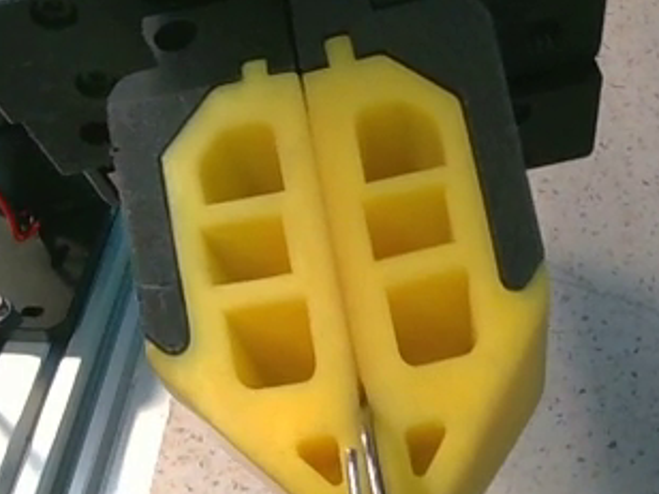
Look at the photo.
<question>Can you measure the spot at (625, 240) to the spot at (463, 69)? Give it in centimetres.</question>
<answer>Approximately 34.3cm</answer>
<question>Can you measure the spot at (431, 465) to the spot at (268, 433)? Give it in centimetres.</question>
<answer>Approximately 2.0cm</answer>
<question>Can you measure the spot at (578, 37) to the spot at (595, 319)? Give it in centimetres.</question>
<answer>Approximately 27.2cm</answer>
<question>From the camera, how far is the spot at (578, 37)? Give it in centimetres.</question>
<answer>Approximately 14.3cm</answer>
<question>Is the spot at (595, 319) more in the foreground than the spot at (315, 31)? Reply YES or NO.</question>
<answer>NO</answer>
<question>How far does the spot at (431, 465) lie from the point of view of this shot? Give it in centimetres.</question>
<answer>Approximately 10.0cm</answer>
